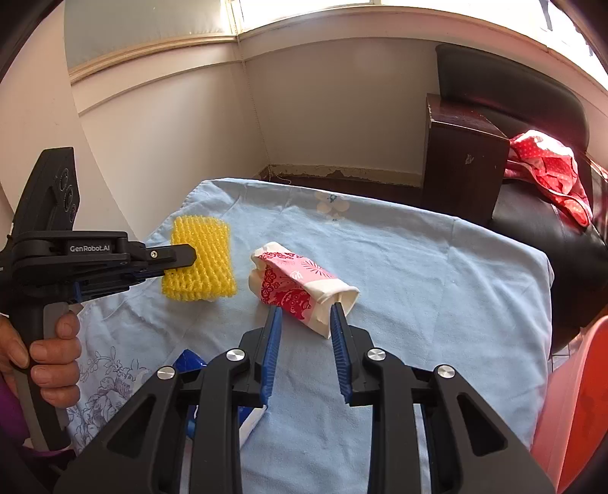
- how far away is pixel x=387, y=318 from the camera in this shot
- The camera is 0.177 meters from pixel x=387, y=318.
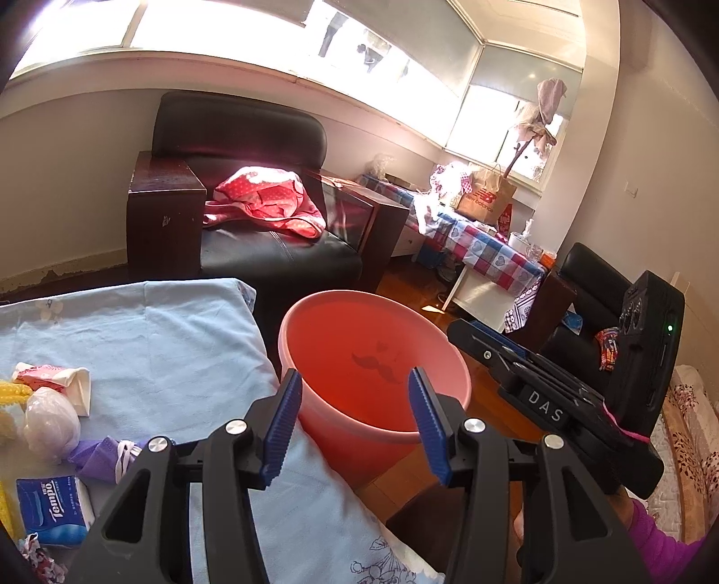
- how far away is pixel x=369, y=134 from the camera in this shot
- The camera is 1.540 meters from pixel x=369, y=134.
